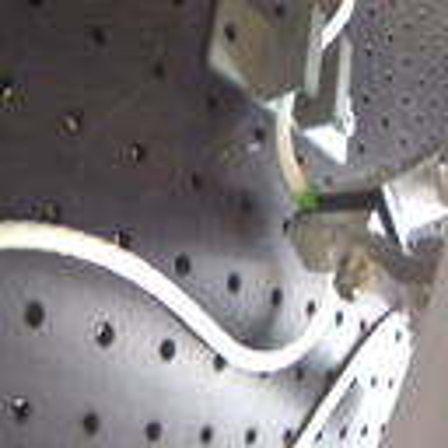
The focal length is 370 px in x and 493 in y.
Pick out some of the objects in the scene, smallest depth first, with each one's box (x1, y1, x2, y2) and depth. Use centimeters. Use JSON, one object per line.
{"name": "white rope", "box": [0, 220, 336, 371], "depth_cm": 9.4}
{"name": "white rope", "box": [276, 0, 357, 196], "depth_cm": 13.6}
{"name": "metal clamp block", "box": [294, 38, 354, 130], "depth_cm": 14.3}
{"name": "metal bracket", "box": [210, 0, 326, 102], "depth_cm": 14.7}
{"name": "metal bracket", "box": [294, 38, 357, 164], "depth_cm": 14.8}

